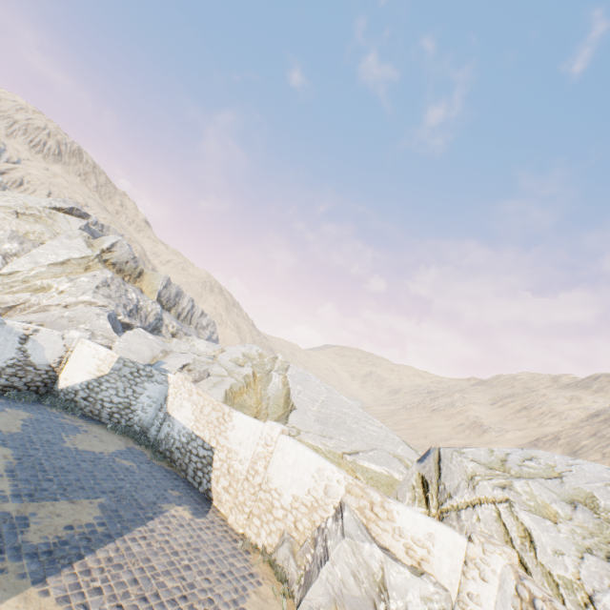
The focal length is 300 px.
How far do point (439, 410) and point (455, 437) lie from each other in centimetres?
1649

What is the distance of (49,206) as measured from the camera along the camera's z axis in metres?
38.4

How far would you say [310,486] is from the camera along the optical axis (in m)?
8.81

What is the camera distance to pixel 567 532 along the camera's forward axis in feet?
23.0

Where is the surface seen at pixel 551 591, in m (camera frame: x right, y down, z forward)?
(4.66, 5.42, 5.77)

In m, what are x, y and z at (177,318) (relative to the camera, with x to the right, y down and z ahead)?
(-15.81, 1.72, 37.91)

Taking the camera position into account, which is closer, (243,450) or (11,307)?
(243,450)

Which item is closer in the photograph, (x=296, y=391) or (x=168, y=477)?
(x=168, y=477)

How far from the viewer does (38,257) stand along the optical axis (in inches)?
1156

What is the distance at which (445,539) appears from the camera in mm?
6625

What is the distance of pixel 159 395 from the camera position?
47.4 feet

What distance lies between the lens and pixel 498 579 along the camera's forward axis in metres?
5.78

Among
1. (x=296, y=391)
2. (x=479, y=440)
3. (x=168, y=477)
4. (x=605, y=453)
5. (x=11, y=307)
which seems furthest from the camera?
(x=479, y=440)

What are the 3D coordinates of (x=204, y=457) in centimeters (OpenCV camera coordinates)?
(-382, 577, 1158)

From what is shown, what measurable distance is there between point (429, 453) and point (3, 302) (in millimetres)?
28668

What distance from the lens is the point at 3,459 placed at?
8.46 metres

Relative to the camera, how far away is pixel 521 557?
6.47 m

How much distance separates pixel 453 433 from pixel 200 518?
205 feet

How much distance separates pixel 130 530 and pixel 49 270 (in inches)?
1207

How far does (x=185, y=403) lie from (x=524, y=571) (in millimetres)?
12244

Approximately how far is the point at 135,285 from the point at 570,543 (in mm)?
39592

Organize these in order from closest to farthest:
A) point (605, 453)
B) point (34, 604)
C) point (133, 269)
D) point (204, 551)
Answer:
point (34, 604)
point (204, 551)
point (133, 269)
point (605, 453)
